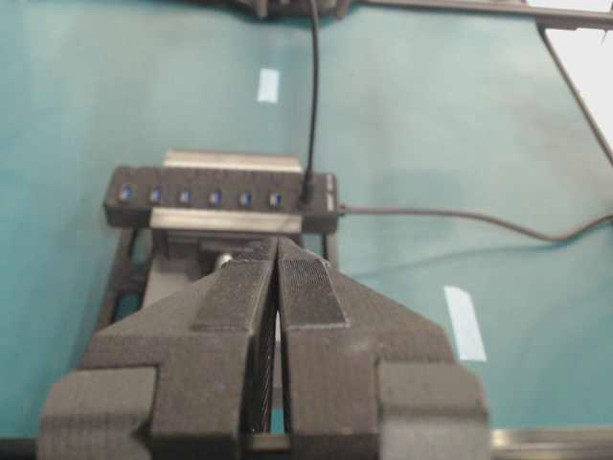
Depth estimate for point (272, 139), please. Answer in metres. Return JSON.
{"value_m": 0.564}
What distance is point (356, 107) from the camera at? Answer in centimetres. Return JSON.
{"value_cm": 60.8}
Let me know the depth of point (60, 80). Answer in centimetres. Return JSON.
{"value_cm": 60.9}
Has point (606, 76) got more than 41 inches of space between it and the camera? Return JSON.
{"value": false}
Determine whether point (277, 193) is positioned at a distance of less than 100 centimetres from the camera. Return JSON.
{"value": true}
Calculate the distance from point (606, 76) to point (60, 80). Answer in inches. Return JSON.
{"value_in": 23.3}
